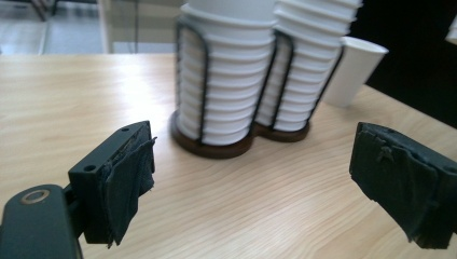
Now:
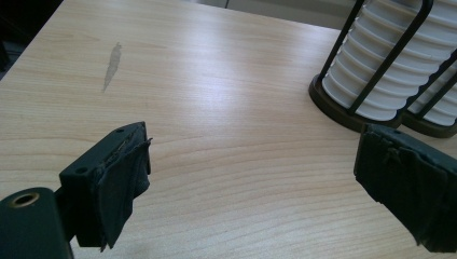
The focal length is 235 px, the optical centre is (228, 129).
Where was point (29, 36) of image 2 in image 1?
out of view
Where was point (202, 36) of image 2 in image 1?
[58, 93]
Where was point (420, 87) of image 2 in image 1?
[255, 105]
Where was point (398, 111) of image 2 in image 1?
[250, 129]
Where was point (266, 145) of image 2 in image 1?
hidden
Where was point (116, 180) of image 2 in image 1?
on the gripper
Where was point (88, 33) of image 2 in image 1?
out of view
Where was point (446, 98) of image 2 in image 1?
[283, 109]
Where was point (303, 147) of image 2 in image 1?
[146, 194]
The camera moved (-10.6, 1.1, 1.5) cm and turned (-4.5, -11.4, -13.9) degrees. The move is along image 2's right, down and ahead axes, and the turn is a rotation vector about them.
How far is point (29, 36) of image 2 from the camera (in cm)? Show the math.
Match in image 1: out of view, so can't triangulate
Depth ≈ 118.2 cm
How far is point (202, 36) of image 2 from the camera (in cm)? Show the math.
Match in image 1: (58, 93)
Lens distortion: small
Without the rotation = (58, 93) rotated by (4.5, 11.4, 13.9) degrees = (132, 48)
Shift in x = 132 − 202 = -70 px
Pixels from centre = 132 − 228 = -96 px
Depth = (focal length × move right − pixels from centre × move ahead) ÷ shift = (235 × (-10.6) − (-96) × 1.5) ÷ (-70) = (-2491 − (-144)) ÷ (-70) = -2347 ÷ (-70) = 33.5 cm
